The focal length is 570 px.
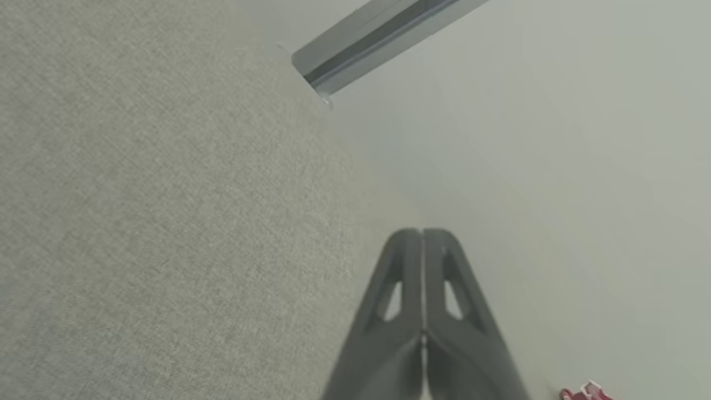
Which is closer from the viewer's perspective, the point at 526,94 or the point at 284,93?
the point at 284,93

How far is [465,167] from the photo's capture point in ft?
2.562

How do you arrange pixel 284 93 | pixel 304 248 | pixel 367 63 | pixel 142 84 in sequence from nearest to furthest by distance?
1. pixel 142 84
2. pixel 304 248
3. pixel 284 93
4. pixel 367 63

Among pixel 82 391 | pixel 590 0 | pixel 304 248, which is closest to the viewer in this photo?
pixel 82 391

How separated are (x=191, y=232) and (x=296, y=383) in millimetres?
77

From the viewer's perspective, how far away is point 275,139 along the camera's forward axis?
1.093 feet

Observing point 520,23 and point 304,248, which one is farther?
point 520,23

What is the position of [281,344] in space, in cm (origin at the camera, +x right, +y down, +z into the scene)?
(-3.1, 6.3, 25.1)

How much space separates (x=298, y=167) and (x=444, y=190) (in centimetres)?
49.8

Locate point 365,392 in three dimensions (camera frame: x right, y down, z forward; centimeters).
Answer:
(0.1, 2.3, 6.9)

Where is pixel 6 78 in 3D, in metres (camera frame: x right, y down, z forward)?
(-0.117, -0.041, 0.205)

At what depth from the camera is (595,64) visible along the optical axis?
66.6 cm

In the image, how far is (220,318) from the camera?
0.759 feet

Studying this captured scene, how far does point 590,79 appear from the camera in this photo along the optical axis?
2.222ft

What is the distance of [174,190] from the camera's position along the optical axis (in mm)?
243

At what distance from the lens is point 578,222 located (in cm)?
80.5

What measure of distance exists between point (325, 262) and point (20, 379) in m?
0.163

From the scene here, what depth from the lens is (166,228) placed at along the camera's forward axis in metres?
0.230

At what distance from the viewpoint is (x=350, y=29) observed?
26.95 inches

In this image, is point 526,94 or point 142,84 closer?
point 142,84

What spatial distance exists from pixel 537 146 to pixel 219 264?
1.941 feet

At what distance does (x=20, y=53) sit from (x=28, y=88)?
15 mm

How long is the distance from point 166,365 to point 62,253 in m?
0.050
